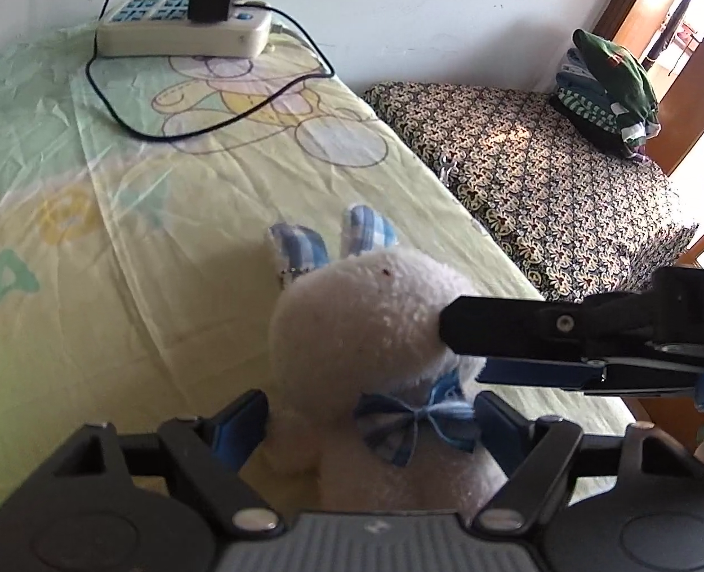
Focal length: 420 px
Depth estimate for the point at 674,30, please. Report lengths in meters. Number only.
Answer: 0.852
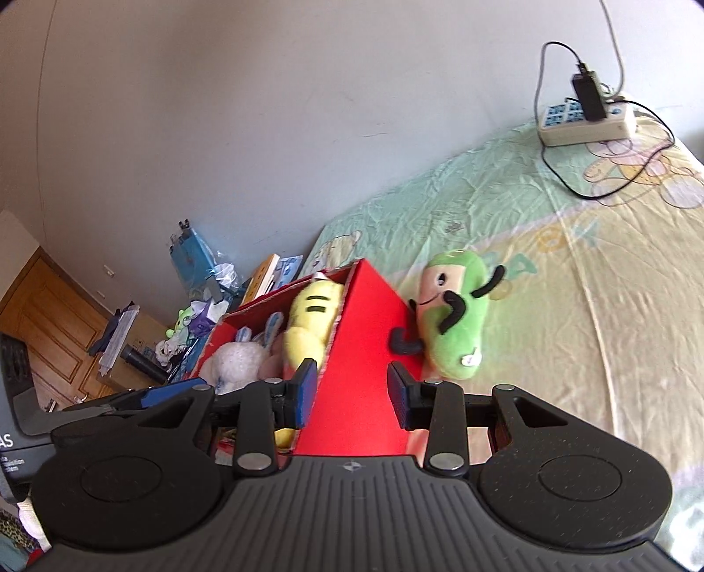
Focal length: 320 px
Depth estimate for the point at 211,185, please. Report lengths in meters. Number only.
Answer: 0.854
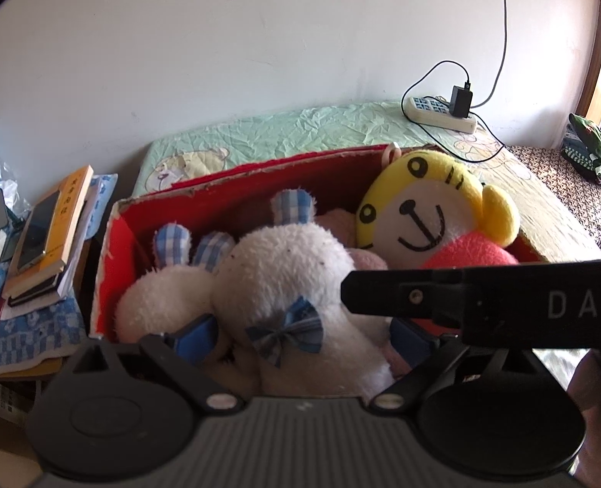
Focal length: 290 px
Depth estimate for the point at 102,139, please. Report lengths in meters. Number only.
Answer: 0.495
